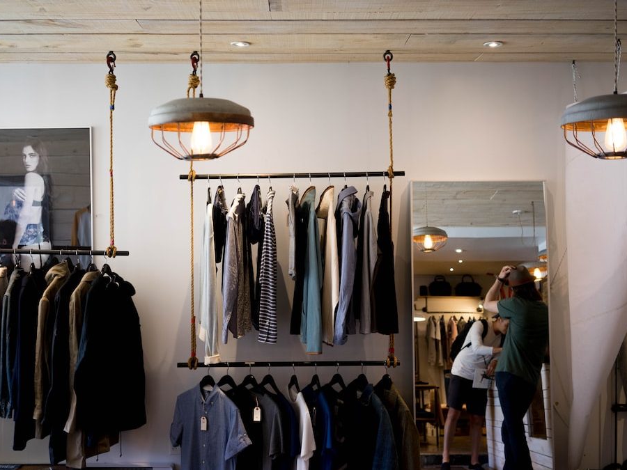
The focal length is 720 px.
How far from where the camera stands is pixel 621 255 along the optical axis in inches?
157

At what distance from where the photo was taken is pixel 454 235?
13.9 feet

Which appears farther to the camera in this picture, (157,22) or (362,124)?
(362,124)

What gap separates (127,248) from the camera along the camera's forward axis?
4327 millimetres

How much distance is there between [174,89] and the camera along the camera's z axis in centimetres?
437

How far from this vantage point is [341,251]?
389cm

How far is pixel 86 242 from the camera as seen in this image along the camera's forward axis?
430 centimetres

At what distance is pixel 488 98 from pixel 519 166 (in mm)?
455

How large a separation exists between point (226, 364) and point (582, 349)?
2.04 meters

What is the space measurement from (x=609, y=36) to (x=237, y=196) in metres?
2.20

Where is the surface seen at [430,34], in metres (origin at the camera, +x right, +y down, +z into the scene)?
(0.62, -1.07, 3.84)

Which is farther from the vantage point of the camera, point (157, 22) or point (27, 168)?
point (27, 168)

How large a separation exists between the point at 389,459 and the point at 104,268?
182cm

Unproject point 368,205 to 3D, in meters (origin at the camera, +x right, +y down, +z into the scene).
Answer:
(0.30, -0.16, 3.91)

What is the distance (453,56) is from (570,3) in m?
0.89

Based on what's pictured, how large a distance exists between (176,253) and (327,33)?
1571 mm

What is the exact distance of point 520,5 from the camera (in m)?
3.45

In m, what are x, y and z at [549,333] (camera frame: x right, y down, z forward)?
(1.39, 0.58, 4.27)

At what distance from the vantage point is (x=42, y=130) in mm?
4342

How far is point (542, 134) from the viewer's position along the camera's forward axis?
4.40 m
